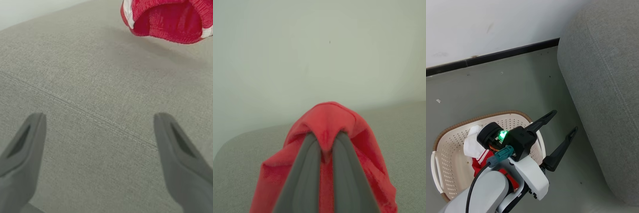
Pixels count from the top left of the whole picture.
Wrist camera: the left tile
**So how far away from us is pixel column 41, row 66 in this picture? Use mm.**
Approx. 407 millimetres.

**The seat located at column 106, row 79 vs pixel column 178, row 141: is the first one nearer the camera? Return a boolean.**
False

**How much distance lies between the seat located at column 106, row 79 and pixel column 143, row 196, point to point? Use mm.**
Approx. 165 millimetres.

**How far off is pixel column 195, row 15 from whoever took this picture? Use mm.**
Approx. 371 millimetres.

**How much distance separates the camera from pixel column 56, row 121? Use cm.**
Approx. 38.0 centimetres.

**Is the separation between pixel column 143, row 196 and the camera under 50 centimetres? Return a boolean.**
True

